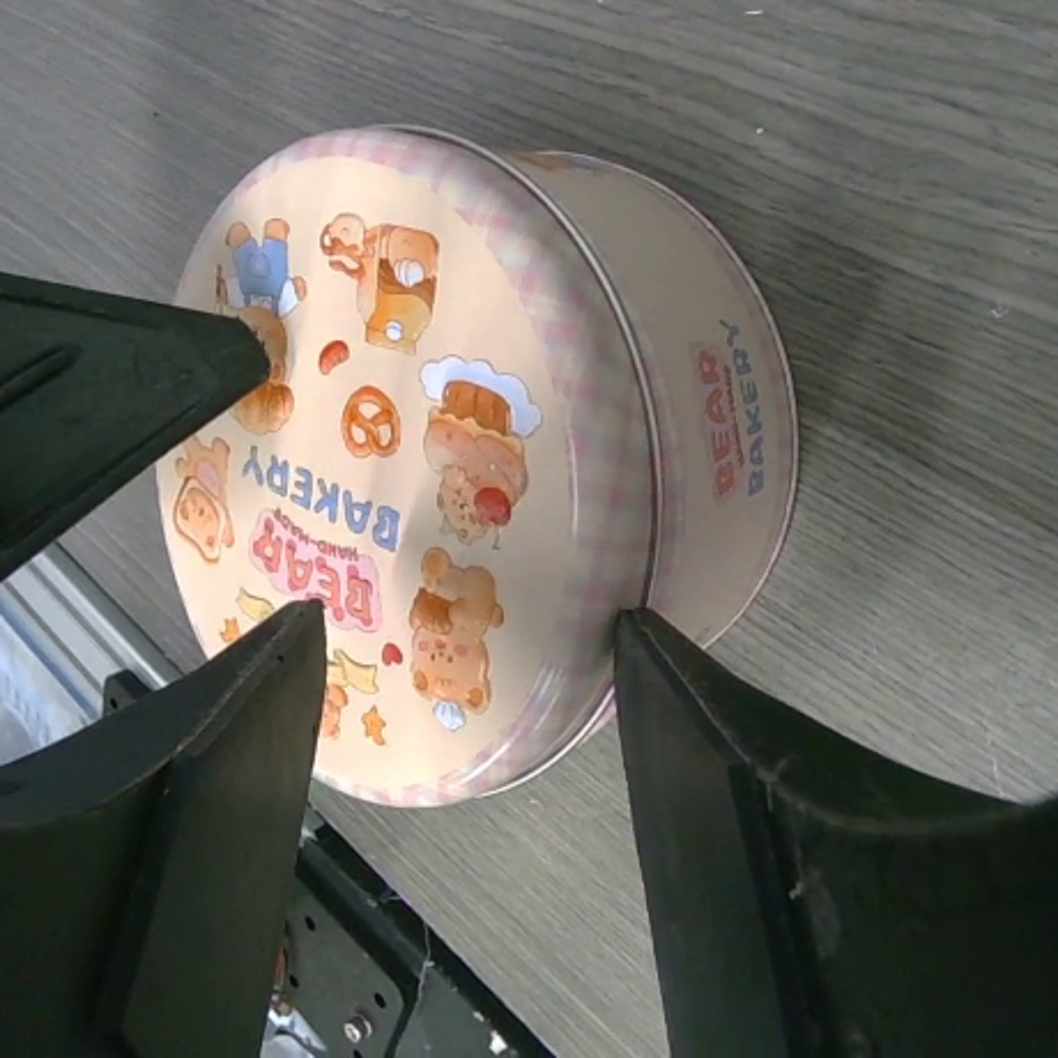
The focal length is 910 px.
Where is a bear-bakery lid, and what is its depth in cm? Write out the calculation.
Location: (433, 472)
Edge pixels: (405, 132), (405, 803)
Size in the image = 803 - 132 = 671 px
True size ≈ 12.5 cm
Depth = focal length * true size / size in the image = 910 * 12.5 / 671 = 17.0 cm
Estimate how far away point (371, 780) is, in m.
0.183
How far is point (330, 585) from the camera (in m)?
0.181
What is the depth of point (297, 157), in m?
0.169
